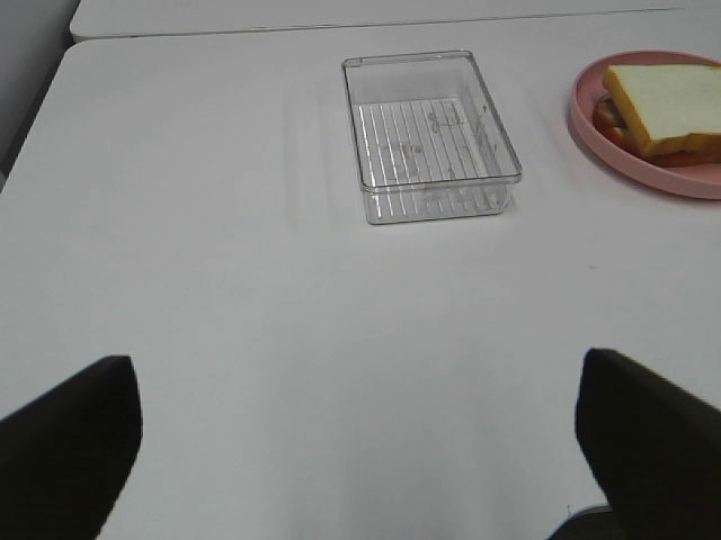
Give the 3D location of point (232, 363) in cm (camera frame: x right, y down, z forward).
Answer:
(-8.9, 8.4, 39.4)

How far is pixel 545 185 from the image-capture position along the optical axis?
511 millimetres

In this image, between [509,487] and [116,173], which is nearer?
[509,487]

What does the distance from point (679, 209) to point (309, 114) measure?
0.360 metres

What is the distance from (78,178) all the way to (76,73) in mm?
182

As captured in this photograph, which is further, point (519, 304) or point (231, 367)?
point (519, 304)

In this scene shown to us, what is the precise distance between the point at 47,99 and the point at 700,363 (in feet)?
2.144

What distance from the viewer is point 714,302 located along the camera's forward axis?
16.74 inches

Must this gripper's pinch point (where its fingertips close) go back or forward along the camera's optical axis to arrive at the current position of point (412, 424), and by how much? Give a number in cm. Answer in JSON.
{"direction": "forward", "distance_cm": 24.3}

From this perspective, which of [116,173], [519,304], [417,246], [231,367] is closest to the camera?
[231,367]

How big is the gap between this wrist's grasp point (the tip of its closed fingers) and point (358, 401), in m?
0.265

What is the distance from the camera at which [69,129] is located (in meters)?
0.566

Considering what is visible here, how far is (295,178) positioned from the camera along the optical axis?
1.703 ft

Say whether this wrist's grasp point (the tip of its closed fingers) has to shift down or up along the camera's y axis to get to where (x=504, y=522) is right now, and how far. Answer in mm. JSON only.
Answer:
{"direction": "down", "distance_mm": 129}

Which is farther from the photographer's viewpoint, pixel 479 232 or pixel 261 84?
pixel 261 84

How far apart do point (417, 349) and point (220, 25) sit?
0.507 metres

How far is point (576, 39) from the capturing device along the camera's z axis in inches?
26.39

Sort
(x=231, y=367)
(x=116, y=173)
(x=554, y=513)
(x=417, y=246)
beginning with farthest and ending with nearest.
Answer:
(x=116, y=173) > (x=417, y=246) > (x=231, y=367) > (x=554, y=513)

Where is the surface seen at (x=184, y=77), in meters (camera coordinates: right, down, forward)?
(-0.195, -0.189, 0.626)

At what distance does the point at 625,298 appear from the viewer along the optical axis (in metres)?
0.428

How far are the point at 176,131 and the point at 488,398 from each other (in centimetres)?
39.7

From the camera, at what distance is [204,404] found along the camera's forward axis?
37.5cm

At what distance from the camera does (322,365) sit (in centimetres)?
39.3

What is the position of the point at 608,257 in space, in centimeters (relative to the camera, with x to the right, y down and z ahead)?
(20.3, 1.0, 45.4)

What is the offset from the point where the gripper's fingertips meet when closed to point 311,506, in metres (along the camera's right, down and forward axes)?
(-0.028, 0.123, 0.211)

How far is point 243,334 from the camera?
1.345 ft

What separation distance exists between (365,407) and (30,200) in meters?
0.356
